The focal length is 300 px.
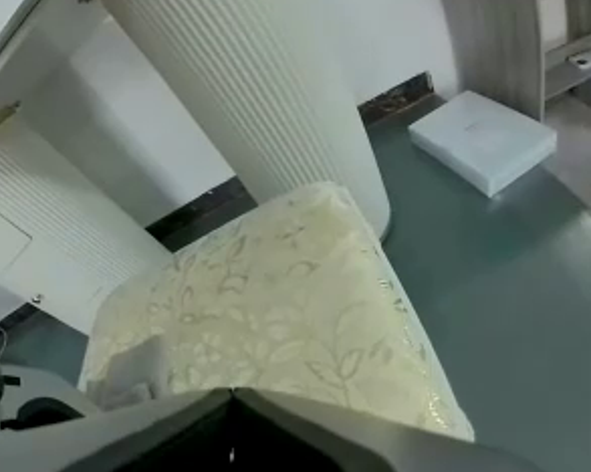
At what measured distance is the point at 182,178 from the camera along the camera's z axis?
1023 millimetres

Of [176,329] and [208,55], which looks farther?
[208,55]

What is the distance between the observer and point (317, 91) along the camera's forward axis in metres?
0.464

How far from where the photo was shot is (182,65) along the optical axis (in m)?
0.384

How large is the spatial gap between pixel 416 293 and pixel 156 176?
88.0 cm

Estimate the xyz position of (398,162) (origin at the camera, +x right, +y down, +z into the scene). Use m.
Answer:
(0.304, -0.212, 0.884)

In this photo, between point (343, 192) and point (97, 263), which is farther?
point (97, 263)

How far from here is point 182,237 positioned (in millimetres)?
1119

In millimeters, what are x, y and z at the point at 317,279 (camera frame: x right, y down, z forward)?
(16, 31, 221)

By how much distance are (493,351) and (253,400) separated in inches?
21.86

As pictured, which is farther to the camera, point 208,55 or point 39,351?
point 39,351

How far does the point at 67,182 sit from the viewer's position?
0.634 m

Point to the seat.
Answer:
[267, 301]

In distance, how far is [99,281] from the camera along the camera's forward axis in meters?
0.680

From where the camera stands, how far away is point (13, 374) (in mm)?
124

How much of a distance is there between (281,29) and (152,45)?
0.613 feet

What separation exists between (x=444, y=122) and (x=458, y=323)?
1.850ft

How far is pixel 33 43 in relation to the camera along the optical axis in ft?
0.999
